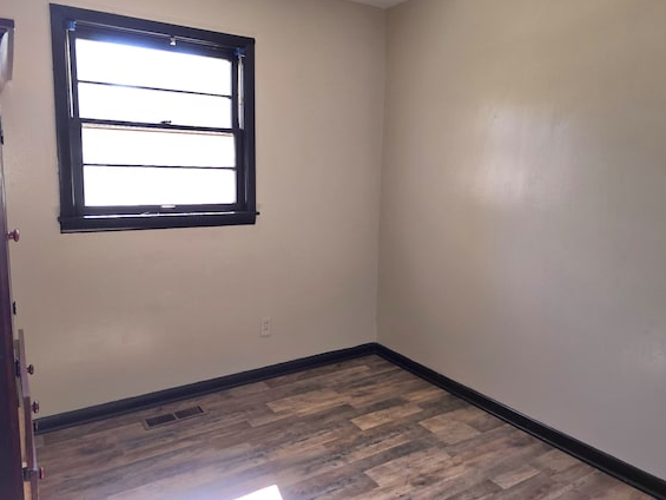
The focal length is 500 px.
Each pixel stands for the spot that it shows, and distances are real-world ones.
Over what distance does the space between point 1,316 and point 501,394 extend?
2.47 m

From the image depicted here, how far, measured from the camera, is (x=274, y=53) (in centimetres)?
298

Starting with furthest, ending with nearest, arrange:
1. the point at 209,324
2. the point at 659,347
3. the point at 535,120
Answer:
1. the point at 209,324
2. the point at 535,120
3. the point at 659,347

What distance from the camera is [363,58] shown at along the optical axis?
11.0ft

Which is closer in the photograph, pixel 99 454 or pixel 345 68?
pixel 99 454

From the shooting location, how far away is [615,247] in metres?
2.23

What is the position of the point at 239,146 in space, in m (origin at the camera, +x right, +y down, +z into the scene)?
(-0.57, -0.63, 2.98)

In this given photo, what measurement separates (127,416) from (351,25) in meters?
2.76

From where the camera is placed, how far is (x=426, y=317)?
327cm

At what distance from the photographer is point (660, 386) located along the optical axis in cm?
212

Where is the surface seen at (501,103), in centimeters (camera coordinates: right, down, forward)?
(91, -79, 267)

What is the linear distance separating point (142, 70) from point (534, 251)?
2284 millimetres

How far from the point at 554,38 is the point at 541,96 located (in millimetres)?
269

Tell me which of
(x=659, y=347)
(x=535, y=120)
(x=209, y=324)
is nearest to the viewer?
(x=659, y=347)

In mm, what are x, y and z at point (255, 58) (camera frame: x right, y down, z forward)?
(-463, -1138, 2918)

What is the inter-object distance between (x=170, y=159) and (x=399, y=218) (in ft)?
5.08

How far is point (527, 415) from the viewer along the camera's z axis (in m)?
2.67

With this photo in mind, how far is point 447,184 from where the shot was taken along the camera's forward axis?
3.04 metres

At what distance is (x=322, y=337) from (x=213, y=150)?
1470mm

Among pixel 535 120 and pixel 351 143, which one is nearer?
pixel 535 120

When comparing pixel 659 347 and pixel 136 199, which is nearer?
pixel 659 347

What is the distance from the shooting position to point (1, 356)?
44.1 inches

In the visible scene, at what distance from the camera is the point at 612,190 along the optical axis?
2219mm
